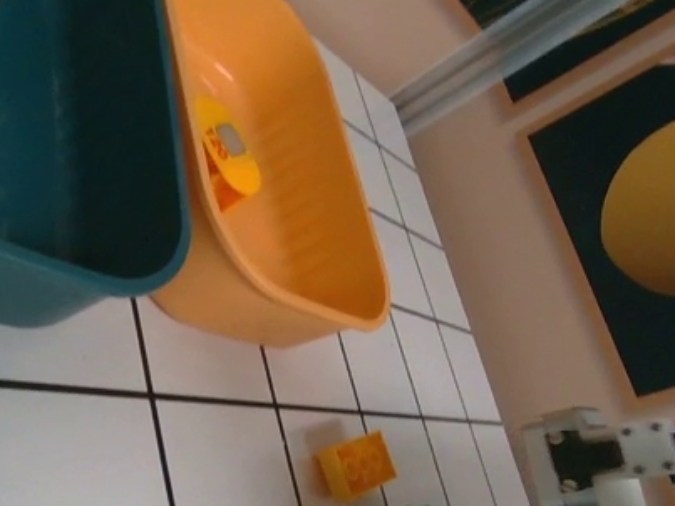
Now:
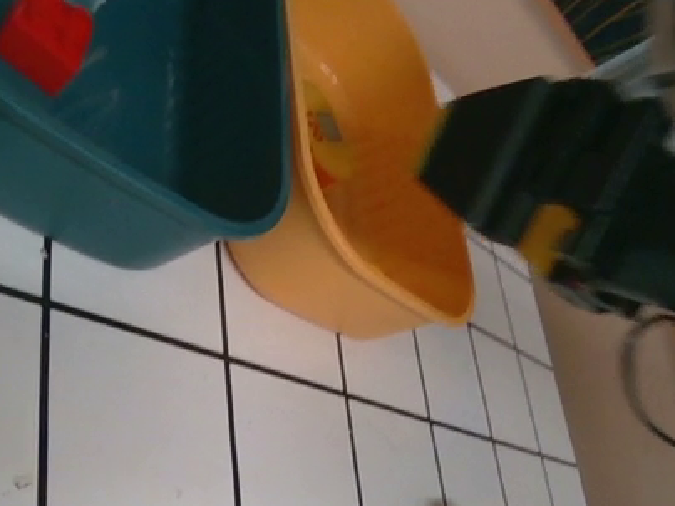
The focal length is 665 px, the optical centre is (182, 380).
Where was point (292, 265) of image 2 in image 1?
[205, 293]
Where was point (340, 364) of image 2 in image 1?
[267, 375]
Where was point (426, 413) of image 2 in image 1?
[355, 405]
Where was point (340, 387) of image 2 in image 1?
[270, 399]
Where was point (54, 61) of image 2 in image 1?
out of view
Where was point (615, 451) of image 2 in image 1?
[536, 403]
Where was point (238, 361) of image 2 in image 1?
[164, 396]
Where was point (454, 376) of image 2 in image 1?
[379, 360]
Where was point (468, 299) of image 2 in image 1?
[384, 298]
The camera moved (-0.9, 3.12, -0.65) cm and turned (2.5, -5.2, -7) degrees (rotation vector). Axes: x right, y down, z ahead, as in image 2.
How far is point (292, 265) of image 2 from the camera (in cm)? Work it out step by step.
In image 1: (205, 293)
Lens distortion: small
With the camera's turn undone = (205, 293) rotated by (-2.5, 5.2, 7) degrees = (274, 329)
Shift in y = 329 - 265 = 64 px
Pixels from centre = 329 - 380 = -51 px
Depth = (focal length · move down - pixels from centre · move ahead) / shift = (665 · 3.12 - (-51) · (-0.65)) / 64 = (2074.8 - 33.15) / 64 = 2041.65 / 64 = 31.9 cm
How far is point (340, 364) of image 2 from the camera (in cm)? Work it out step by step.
In image 1: (267, 375)
Lens distortion: small
With the camera's turn undone = (267, 375) rotated by (-2.5, 5.2, 7) degrees = (327, 418)
Shift in y = 418 - 364 = 54 px
Pixels from centre = 418 - 380 = 38 px
Depth = (focal length · move down - pixels from centre · move ahead) / shift = (665 · 3.12 - 38 · (-0.65)) / 54 = (2074.8 - (-24.7)) / 54 = 2099.5 / 54 = 38.9 cm
